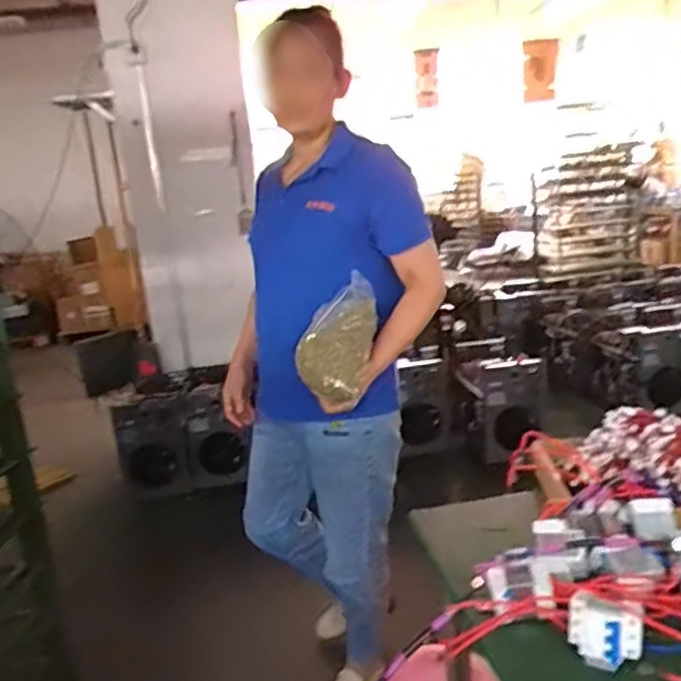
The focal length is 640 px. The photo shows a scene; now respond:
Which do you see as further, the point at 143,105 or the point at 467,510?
the point at 143,105

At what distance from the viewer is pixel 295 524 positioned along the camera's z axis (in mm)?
1543

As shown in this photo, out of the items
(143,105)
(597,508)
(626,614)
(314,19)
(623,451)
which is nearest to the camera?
(626,614)

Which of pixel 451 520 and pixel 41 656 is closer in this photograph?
pixel 451 520

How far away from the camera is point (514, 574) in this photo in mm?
847

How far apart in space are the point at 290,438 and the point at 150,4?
158.5 cm

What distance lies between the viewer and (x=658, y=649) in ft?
2.457

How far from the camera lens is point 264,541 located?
5.085 ft

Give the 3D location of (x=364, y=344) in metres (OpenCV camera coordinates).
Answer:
(0.046, 0.008, 1.209)

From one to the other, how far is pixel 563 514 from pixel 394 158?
2.212 ft

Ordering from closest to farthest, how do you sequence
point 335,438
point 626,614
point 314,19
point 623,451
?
point 626,614 < point 623,451 < point 314,19 < point 335,438

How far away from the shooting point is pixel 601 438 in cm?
113.8

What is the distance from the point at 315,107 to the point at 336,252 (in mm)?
280

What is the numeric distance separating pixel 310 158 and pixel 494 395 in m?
1.651

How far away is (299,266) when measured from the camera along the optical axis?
1335 millimetres

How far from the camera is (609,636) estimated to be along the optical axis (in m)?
0.746

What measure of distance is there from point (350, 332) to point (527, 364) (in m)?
1.549

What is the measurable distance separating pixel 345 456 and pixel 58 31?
1.726 metres

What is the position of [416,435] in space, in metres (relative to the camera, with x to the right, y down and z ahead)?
(0.346, 0.431, 2.887)

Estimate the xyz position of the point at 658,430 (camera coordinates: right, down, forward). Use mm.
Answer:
(533, 151, 1069)

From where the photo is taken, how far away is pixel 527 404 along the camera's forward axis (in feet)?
8.434

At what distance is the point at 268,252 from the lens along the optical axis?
4.406ft

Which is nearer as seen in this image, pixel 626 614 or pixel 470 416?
pixel 626 614
